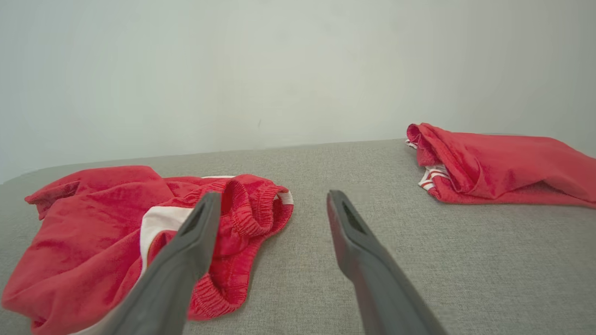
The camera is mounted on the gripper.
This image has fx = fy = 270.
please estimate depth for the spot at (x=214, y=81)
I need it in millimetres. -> 623
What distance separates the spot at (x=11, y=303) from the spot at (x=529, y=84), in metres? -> 0.831
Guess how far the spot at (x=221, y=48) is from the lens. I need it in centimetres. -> 59.4
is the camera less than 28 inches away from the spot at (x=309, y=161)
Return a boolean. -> True
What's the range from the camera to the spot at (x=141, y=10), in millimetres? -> 572
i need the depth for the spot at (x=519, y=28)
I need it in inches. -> 21.4
